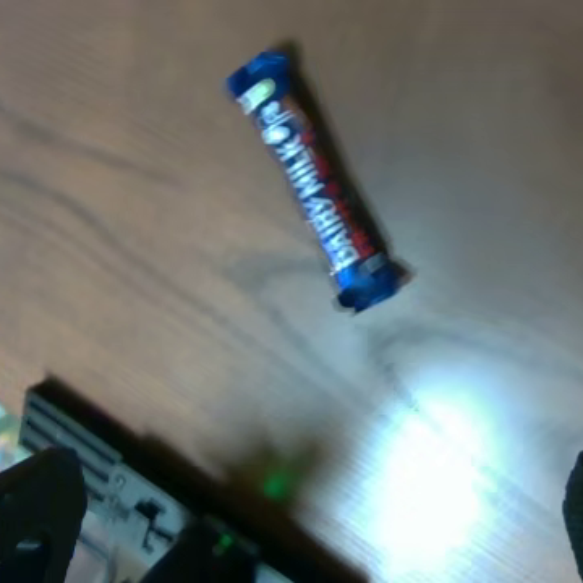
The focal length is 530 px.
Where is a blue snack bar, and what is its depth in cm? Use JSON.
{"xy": [365, 272], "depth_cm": 28.0}
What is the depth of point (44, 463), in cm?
9.0
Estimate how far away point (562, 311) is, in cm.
26.6
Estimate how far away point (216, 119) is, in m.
0.319
